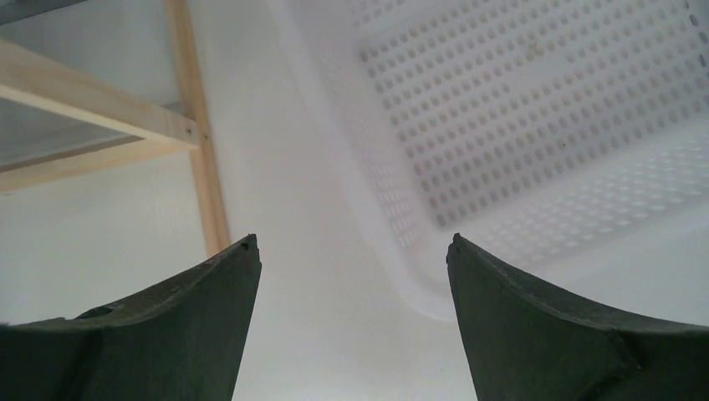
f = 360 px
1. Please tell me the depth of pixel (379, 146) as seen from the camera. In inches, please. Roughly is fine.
11 in
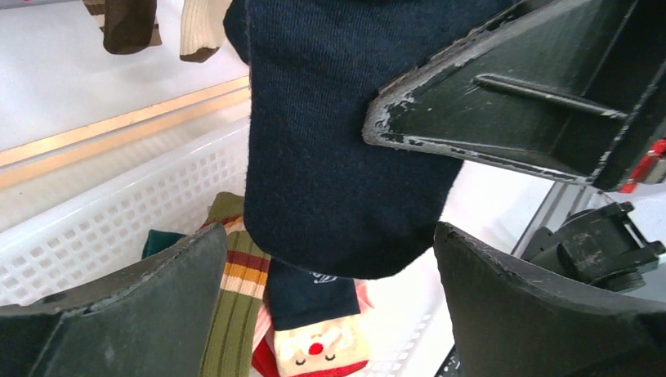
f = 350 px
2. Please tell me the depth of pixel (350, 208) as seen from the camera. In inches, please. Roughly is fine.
5 in
